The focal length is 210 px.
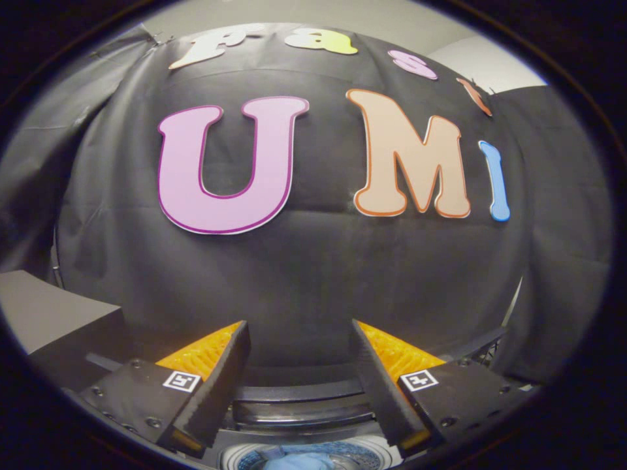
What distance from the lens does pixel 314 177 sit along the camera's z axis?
0.295 metres

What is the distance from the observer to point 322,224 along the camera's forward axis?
0.300 metres

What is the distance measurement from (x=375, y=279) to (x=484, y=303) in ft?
1.142

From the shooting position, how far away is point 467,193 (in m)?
0.354

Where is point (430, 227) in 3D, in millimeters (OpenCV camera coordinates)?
(205, -17, 337)

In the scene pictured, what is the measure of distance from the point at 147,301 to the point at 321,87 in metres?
0.523

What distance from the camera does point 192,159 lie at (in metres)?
0.276

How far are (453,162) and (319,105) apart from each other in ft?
0.946

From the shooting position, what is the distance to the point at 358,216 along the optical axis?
0.309 metres

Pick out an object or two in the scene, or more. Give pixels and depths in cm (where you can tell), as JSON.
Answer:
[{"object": "black cloth wall", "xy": [300, 274], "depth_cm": 29.9}, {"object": "small square black-and-white marker", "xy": [181, 381]}, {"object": "drum", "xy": [248, 457]}, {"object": "washing machine", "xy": [300, 418]}, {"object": "pale room wall", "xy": [470, 59]}]

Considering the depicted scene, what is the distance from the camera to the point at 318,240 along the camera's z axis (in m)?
0.301

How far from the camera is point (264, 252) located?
0.291 meters

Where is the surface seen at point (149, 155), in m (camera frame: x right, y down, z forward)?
(-0.281, -0.163, 0.265)

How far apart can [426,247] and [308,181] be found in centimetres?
23.4

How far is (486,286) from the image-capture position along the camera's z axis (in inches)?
14.68
